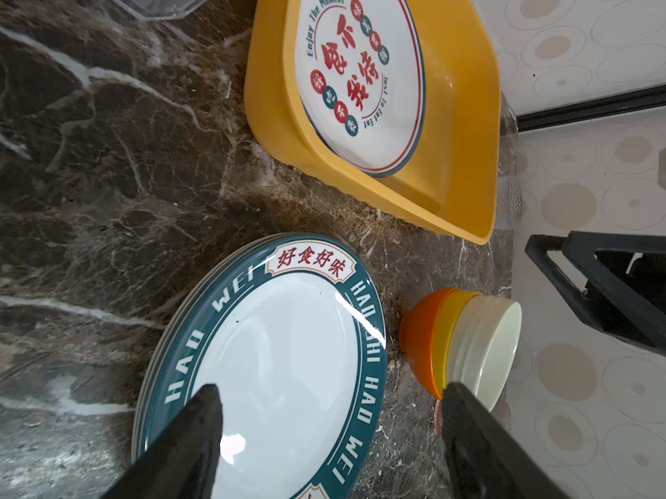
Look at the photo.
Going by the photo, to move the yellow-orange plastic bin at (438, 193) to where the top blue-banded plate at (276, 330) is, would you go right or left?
left
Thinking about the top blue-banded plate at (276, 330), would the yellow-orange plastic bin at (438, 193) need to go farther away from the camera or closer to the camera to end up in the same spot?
closer
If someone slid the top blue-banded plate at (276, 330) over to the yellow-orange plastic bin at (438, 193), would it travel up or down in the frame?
up
